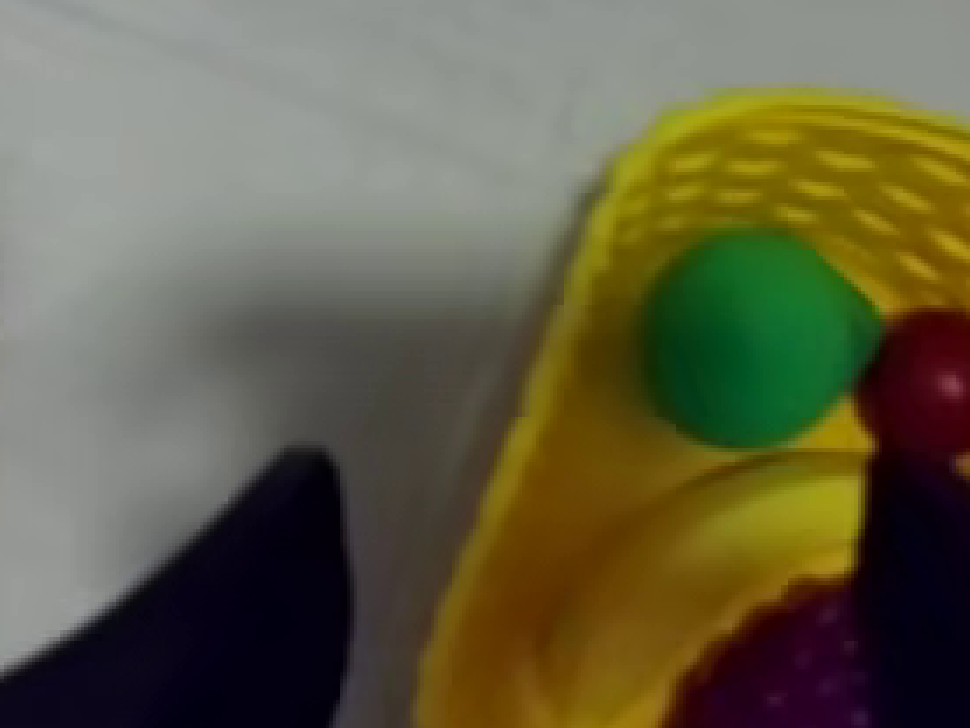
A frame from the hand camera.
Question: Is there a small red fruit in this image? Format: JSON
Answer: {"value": true}

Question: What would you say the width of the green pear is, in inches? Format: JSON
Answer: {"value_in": 2.5}

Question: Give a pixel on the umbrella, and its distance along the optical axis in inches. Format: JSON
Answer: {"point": null, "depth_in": null}

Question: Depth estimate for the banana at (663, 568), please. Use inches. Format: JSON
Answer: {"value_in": 15.4}

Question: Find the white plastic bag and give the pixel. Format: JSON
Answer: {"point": null}

